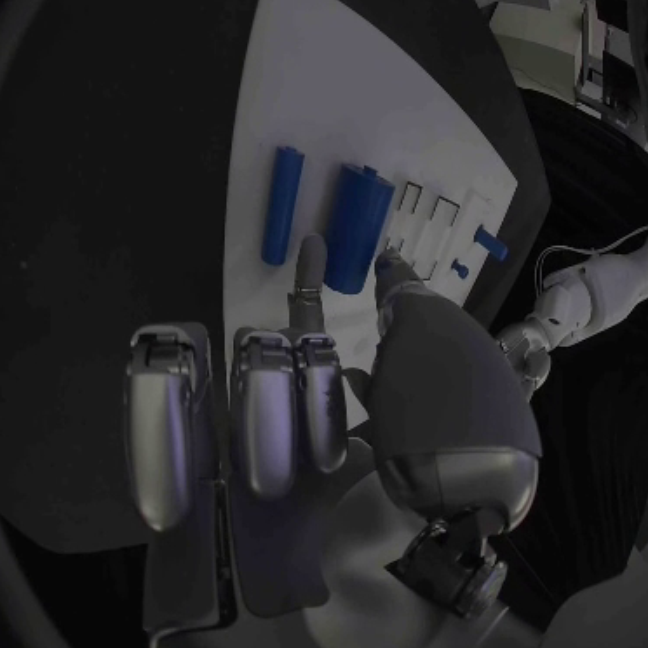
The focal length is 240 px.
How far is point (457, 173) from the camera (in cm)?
19.6
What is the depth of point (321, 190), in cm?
13.5
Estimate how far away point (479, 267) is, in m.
0.337
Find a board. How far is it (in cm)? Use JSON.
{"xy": [333, 81], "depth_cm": 10.3}
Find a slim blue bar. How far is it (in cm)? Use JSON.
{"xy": [281, 204], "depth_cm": 10.8}
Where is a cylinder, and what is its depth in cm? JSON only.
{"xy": [357, 225], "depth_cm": 12.7}
